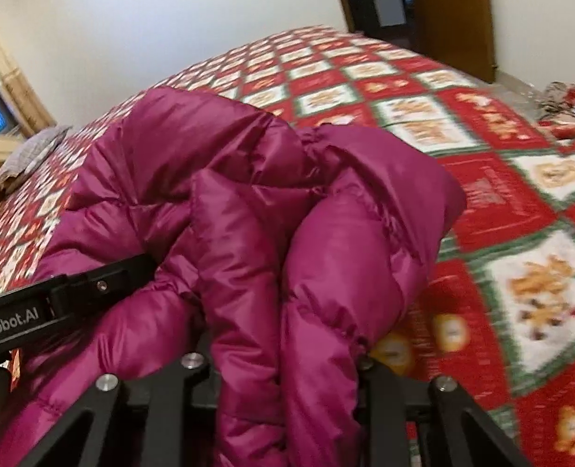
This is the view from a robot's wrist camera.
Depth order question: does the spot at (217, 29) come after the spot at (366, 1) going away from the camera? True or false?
False
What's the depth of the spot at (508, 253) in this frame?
About 14.1 cm
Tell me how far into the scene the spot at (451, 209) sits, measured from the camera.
About 10.6 cm
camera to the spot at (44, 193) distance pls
About 58.4 cm
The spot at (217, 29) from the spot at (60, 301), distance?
About 231.0 cm
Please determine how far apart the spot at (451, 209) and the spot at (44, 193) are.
About 89.9 cm
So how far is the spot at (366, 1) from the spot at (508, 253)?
About 418.9 cm
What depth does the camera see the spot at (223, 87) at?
About 59.4 cm
